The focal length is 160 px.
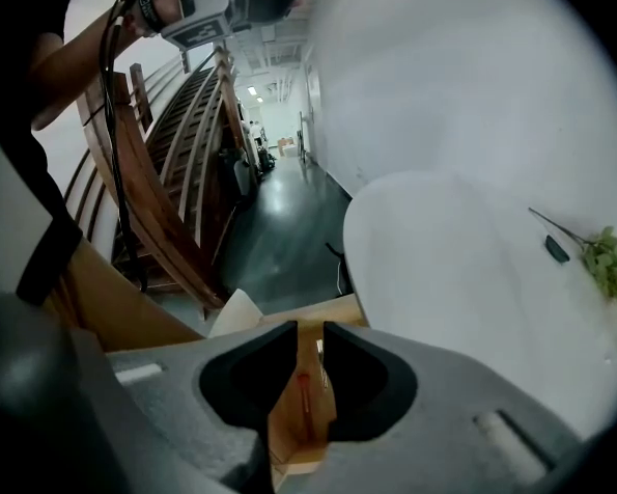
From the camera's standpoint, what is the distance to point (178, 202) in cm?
112.7

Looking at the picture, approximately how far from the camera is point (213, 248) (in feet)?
4.057

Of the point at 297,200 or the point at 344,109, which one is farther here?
the point at 297,200

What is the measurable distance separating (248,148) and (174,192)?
1647 mm

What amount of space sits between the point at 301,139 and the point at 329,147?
1.671m

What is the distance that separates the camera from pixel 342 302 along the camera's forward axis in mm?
310

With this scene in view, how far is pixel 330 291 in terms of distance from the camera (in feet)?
3.495

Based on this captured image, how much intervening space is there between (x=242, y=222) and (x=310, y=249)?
962 millimetres

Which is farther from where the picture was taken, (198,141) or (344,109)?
(344,109)

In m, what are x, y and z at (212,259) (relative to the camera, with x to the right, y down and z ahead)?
(-0.797, 0.109, 1.181)

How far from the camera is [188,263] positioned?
67.7 cm

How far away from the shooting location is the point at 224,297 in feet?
3.197

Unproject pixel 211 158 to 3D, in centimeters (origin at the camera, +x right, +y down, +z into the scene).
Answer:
(-100.0, -90.5, 133.0)

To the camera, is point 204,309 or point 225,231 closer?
point 204,309

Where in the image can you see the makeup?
(304,388)

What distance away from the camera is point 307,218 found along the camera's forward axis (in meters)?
1.733

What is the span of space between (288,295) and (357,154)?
4.558 ft

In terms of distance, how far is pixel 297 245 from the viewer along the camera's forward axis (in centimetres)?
142.7
